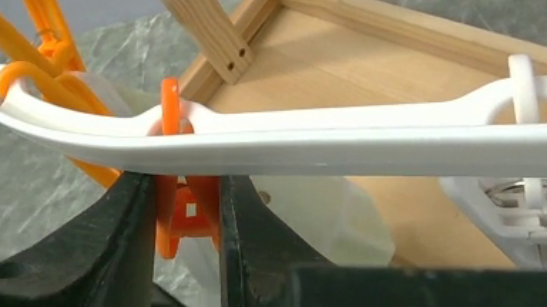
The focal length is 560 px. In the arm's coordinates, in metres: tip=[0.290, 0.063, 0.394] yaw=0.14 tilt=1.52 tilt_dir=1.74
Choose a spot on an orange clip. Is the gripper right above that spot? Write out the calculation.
Orange clip: at (200, 194)
Spot straight below the gripper: (188, 168)
Error right in the picture ≈ 0.017 m
Error up in the picture ≈ -0.022 m
Picture right, in the arm's axes = (cos(yaw), sin(yaw)) = (cos(0.14), sin(0.14)) = (0.990, 0.140)
Picture up, in the arm's axes = (-sin(yaw), cos(yaw)) = (-0.140, 0.990)
Move = error right × picture right + error up × picture up = 0.017 × (0.990, 0.140) + (-0.022) × (-0.140, 0.990) = (0.020, -0.019) m
New position = tip + move = (0.290, 0.063) + (0.020, -0.019) = (0.310, 0.044) m
Distance to move = √(0.020² + (-0.019)²) = 0.028 m
Lined up (within 0.02 m)? 0.028 ≥ 0.02, so no
